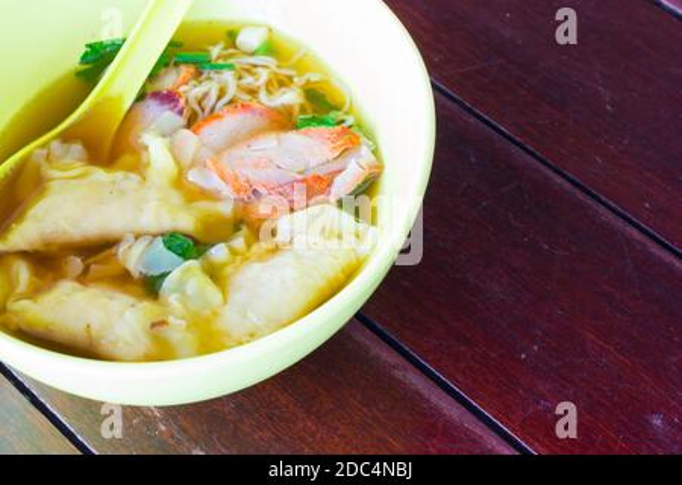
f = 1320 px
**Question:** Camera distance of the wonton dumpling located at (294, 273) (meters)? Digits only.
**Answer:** 0.398

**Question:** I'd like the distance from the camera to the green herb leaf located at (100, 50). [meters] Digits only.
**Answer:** 0.462

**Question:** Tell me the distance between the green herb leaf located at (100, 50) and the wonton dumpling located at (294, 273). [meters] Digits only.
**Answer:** 0.122

